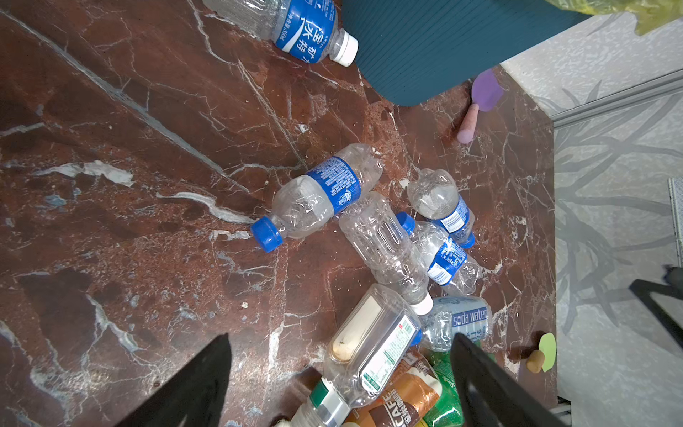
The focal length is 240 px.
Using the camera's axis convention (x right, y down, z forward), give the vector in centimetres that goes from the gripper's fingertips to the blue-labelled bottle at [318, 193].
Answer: -2.0, -6.8, 14.0
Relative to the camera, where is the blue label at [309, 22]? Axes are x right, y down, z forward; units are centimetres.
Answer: -3.1, -17.9, 24.2
